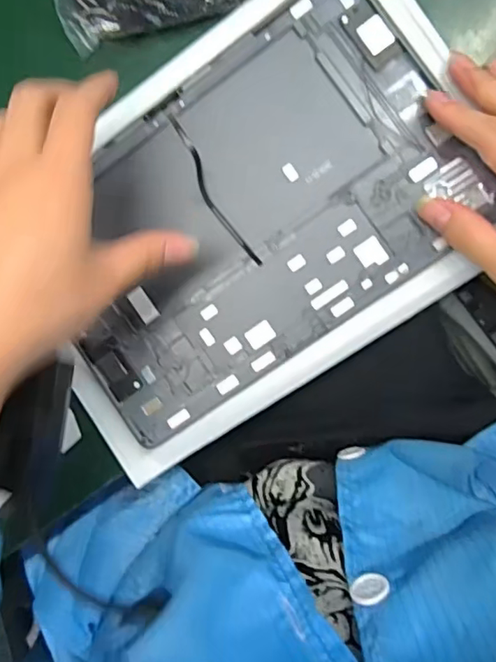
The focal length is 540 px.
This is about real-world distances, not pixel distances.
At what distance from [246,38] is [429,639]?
1.043 ft

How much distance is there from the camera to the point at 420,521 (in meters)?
0.347

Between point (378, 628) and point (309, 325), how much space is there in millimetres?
153

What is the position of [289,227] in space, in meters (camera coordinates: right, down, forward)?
(0.022, -0.061, 0.317)

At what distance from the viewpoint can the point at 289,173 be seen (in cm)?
31.5

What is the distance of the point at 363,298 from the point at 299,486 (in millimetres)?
161

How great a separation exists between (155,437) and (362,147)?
0.208 m

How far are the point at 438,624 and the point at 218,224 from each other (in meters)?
0.226

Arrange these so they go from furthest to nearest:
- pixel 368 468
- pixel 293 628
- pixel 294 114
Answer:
pixel 368 468
pixel 294 114
pixel 293 628

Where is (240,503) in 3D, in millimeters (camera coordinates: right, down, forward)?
(-7, 112, 366)

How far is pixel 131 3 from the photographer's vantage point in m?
0.289

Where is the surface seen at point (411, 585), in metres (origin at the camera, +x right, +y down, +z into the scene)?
(0.078, 0.123, 0.283)

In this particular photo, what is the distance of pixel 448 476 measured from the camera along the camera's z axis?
0.409m

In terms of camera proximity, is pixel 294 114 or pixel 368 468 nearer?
pixel 294 114

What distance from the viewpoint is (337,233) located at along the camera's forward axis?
318 millimetres

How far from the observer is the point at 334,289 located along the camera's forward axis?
1.052 feet

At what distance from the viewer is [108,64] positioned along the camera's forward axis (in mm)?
313

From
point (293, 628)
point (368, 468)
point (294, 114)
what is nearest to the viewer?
point (293, 628)

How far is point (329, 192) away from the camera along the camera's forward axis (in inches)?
12.38

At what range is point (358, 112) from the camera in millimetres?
310

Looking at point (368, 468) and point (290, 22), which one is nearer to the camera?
point (290, 22)

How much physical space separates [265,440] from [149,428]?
16.1cm

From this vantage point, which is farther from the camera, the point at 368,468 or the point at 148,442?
the point at 368,468
